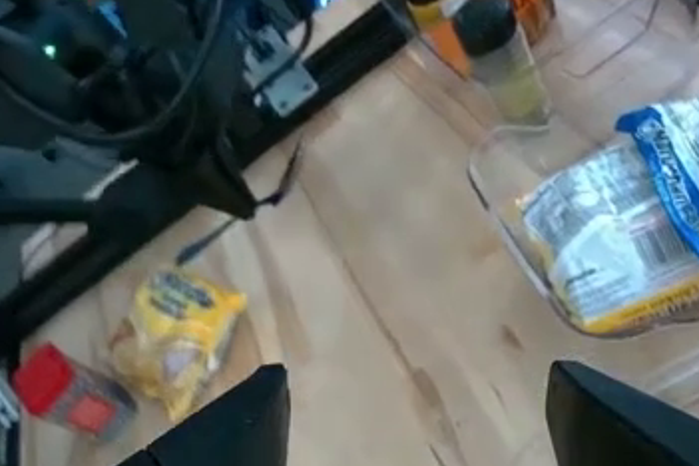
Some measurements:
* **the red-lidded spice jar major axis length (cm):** 9.7
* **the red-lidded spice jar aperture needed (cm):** 4.8
